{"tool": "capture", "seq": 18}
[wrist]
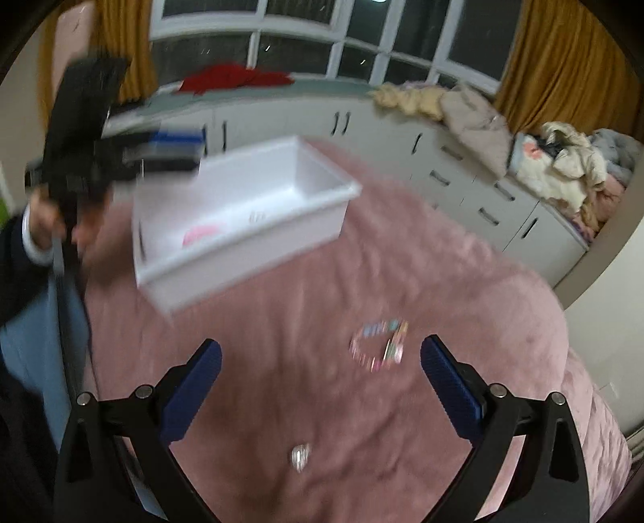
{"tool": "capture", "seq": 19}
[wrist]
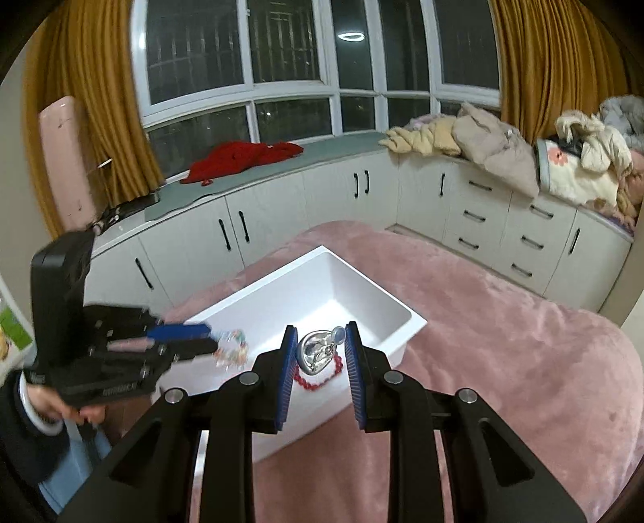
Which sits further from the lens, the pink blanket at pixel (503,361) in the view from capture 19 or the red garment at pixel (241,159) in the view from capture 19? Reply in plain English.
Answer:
Looking at the red garment at pixel (241,159) in the view from capture 19 and the pink blanket at pixel (503,361) in the view from capture 19, the one further back is the red garment.
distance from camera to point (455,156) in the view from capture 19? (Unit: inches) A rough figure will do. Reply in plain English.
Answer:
The camera sees point (455,156) in the view from capture 19 at a depth of 42 in.
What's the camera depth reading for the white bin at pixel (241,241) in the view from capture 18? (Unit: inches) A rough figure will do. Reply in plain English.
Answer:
The white bin at pixel (241,241) in the view from capture 18 sits 11 in from the camera.
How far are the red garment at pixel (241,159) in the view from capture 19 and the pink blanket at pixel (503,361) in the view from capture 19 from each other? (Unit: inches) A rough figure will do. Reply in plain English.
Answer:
The red garment at pixel (241,159) in the view from capture 19 and the pink blanket at pixel (503,361) in the view from capture 19 sit about 46 in from each other.
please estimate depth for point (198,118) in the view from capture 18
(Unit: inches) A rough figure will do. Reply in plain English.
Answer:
Point (198,118) in the view from capture 18 sits 29 in from the camera.
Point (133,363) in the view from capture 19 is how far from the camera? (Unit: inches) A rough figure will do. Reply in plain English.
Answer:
As far as I can tell, point (133,363) in the view from capture 19 is 5 in from the camera.
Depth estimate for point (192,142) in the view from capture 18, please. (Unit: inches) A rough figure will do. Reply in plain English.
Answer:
Point (192,142) in the view from capture 18 has a depth from the camera of 8 in.
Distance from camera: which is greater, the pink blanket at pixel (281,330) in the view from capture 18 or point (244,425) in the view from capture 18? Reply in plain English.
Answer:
For the pink blanket at pixel (281,330) in the view from capture 18 versus point (244,425) in the view from capture 18, the deeper object is the pink blanket at pixel (281,330) in the view from capture 18.
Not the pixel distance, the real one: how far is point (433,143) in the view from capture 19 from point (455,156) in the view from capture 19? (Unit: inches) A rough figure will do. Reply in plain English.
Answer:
The estimated distance from point (455,156) in the view from capture 19 to point (433,143) in the view from capture 19 is 5 in.
